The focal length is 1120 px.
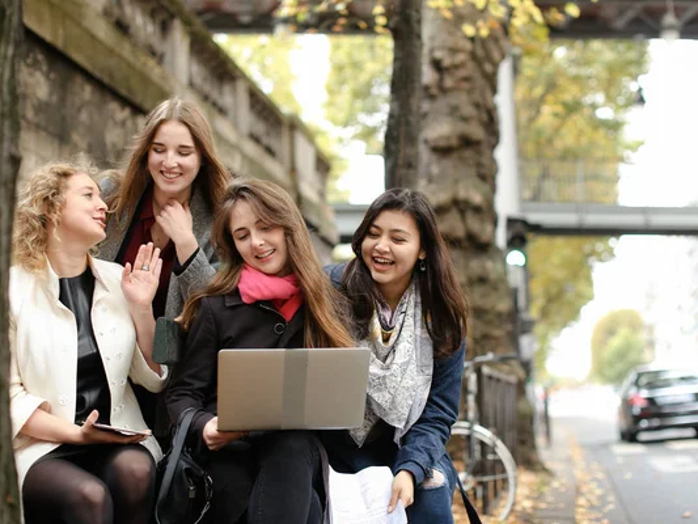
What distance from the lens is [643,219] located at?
3278 centimetres

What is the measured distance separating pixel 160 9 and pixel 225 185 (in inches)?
257

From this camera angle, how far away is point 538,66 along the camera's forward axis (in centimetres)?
3178

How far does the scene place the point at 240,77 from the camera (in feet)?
42.8

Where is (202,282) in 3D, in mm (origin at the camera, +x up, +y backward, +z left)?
(-74, -4118, 537)

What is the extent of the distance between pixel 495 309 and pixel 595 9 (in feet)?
52.2

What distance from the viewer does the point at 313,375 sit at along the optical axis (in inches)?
139

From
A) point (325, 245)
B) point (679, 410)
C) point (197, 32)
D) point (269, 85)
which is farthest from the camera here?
point (269, 85)

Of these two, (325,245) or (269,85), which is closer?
(325,245)

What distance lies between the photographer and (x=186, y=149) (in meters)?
4.40

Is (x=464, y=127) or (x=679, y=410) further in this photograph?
(x=679, y=410)

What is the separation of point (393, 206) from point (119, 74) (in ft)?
16.9

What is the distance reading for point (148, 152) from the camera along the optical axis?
4422 millimetres

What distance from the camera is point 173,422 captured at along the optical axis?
148 inches

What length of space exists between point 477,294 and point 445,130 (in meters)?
1.82

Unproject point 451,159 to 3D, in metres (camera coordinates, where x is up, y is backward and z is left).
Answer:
(1.12, -12.25, -1.12)

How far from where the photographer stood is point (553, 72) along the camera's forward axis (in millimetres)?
31778

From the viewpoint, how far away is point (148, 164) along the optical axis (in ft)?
14.5

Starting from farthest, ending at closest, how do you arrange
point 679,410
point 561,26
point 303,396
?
point 561,26, point 679,410, point 303,396

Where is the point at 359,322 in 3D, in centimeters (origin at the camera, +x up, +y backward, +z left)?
(-23, -419, -4)

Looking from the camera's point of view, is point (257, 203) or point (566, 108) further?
point (566, 108)

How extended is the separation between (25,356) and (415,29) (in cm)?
496

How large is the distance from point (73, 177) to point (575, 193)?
2976 centimetres
